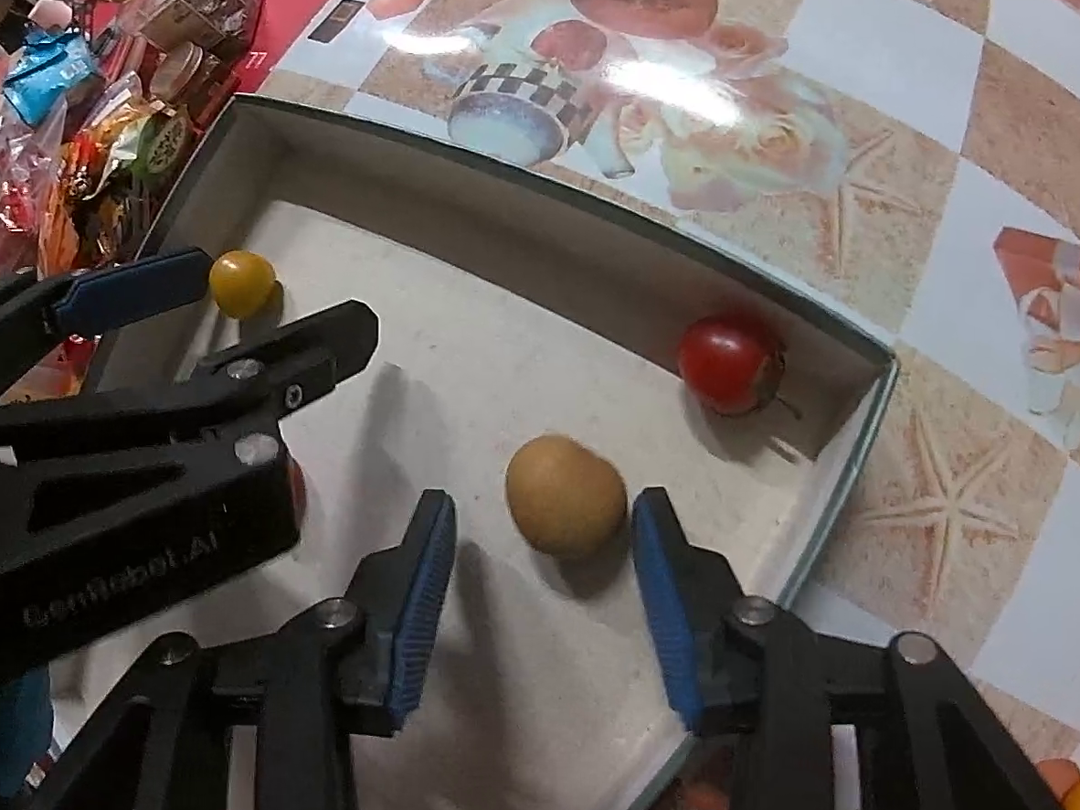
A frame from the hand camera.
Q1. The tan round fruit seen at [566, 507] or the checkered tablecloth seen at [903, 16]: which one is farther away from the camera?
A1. checkered tablecloth

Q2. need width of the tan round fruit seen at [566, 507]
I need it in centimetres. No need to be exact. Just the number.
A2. 3

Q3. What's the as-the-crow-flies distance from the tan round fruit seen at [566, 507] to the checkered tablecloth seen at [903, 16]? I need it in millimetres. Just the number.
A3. 193

